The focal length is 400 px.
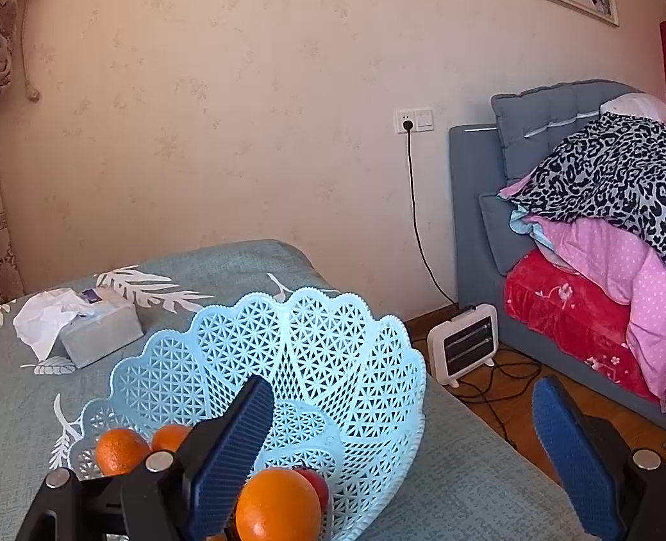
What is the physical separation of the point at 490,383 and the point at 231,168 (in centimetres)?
119.2

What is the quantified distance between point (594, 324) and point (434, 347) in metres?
0.550

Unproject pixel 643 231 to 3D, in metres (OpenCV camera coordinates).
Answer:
(0.845, -0.116, 0.836)

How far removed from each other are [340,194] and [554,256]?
2.654 ft

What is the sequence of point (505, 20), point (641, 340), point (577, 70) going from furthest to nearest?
point (577, 70) → point (505, 20) → point (641, 340)

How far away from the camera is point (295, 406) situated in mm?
261

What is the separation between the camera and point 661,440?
81.1cm

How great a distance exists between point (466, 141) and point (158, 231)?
1.219 m

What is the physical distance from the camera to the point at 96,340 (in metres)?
0.371

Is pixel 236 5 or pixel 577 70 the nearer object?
pixel 236 5

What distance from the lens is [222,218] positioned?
4.265 feet

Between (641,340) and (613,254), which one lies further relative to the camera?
(613,254)

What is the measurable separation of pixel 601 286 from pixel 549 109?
2.734ft

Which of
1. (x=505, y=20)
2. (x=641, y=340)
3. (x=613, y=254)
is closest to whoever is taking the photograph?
(x=641, y=340)

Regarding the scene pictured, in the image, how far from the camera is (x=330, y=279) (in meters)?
1.509

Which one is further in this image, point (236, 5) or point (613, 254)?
point (236, 5)

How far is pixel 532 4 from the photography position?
1.521 m

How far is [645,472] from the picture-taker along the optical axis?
5.3 cm

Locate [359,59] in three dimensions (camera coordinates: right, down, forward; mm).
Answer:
(72, -784, 1320)

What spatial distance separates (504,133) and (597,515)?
63.14 inches

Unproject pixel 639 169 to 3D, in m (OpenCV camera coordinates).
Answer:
(0.944, -0.331, 0.935)

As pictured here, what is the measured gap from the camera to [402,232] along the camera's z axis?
1.583m

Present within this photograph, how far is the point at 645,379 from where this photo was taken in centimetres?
84.5
